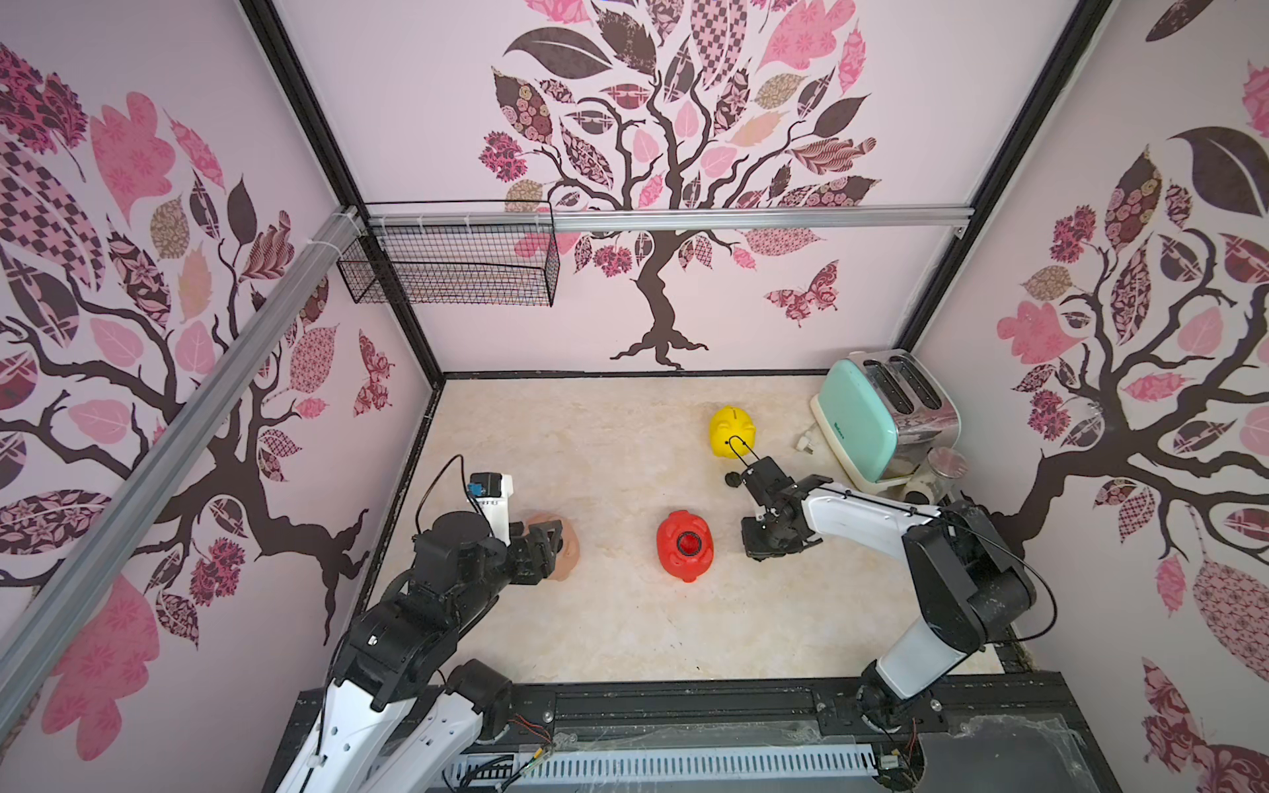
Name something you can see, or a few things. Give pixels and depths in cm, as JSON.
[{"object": "glass spice jar", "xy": [934, 476], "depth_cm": 88.4}, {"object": "black wire basket", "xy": [433, 254], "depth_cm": 96.5}, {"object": "yellow piggy bank", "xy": [732, 431], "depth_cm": 101.7}, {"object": "mint green toaster", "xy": [883, 416], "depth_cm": 91.6}]
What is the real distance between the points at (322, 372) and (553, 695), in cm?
67.8
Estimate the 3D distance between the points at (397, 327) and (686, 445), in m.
0.72
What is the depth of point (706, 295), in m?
1.12
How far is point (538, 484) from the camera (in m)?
1.03
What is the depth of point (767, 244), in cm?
102.7
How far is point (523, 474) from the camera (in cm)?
104.4
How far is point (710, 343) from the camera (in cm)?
123.7
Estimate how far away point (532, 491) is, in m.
1.02
